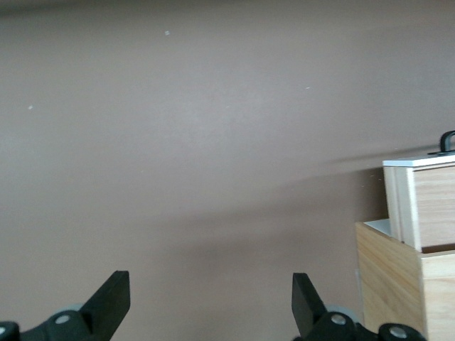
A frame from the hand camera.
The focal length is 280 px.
Question: what sideways move puts the gripper in line with the wooden box @ column 419, row 182 in m? Round it. Tell me briefly.
Answer: About 0.30 metres to the right, I think.

Question: How far ahead of your fingertips is the wooden box @ column 419, row 182, counting only the way the gripper faces in m? Round it. Tell me briefly.
Answer: 0.26 metres in the pointing direction.

